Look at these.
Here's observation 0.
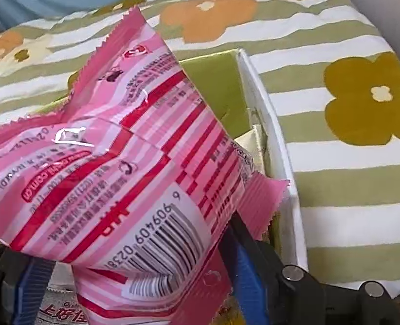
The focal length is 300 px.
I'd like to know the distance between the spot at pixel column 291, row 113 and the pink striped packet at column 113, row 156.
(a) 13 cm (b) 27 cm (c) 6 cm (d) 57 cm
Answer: d
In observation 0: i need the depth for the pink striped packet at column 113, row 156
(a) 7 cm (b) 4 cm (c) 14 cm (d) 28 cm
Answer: a
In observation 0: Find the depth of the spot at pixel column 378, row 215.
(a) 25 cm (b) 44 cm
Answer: b
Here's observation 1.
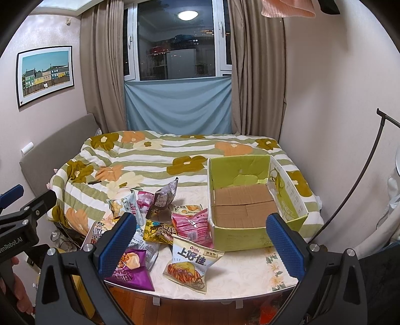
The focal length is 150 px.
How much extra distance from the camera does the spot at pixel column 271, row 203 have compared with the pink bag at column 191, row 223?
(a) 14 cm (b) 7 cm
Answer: a
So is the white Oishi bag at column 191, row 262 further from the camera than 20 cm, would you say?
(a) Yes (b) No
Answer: a
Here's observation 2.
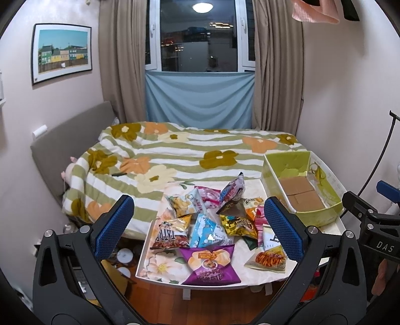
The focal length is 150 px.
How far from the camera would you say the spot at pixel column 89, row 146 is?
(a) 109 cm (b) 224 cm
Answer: a
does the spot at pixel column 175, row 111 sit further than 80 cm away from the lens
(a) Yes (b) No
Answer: a
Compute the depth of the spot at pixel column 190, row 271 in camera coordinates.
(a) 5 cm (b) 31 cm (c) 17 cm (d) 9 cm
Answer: b
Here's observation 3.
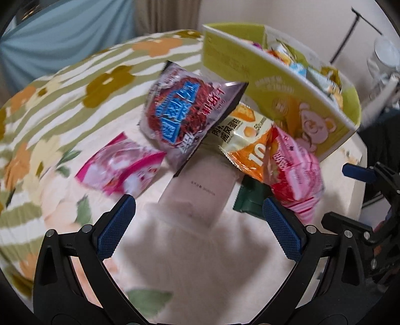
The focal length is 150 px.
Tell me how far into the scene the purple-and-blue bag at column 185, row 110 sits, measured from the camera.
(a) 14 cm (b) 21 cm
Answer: a
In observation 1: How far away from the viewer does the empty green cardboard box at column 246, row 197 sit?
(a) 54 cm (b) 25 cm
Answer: a
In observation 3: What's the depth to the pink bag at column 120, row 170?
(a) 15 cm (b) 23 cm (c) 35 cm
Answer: a
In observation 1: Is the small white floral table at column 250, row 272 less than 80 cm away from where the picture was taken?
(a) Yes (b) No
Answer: a
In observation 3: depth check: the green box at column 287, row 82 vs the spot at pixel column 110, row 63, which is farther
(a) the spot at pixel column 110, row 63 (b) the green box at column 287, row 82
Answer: a
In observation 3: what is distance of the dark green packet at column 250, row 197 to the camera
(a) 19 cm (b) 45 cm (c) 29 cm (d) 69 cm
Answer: a
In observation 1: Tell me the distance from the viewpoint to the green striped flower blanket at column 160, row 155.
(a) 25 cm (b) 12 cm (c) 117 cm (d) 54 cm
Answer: c
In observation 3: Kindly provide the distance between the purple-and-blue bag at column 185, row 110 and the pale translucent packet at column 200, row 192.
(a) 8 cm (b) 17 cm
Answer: a
